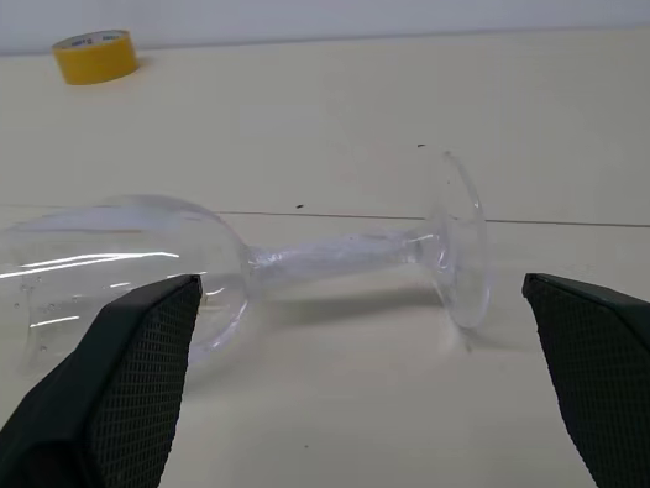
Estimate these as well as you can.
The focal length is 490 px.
### So which is further, the spot at pixel (323,324) or the spot at pixel (531,278)?
the spot at pixel (323,324)

### i need the depth for the spot at pixel (356,295)
Roughly is fine.
21 cm

### The spot at pixel (630,467): less than 3 cm from camera?
no

### What's the camera depth reading for the spot at pixel (619,450)? Roughly is fine.
7 cm

### Estimate depth: the spot at pixel (50,393). Roughly is fine.
6 cm

### From this vantage point, how far off is the spot at pixel (308,452)? Roughly is fine.
16 cm

### dist the spot at pixel (323,324) to the spot at pixel (531,278)? Roughly is fine.
11 cm

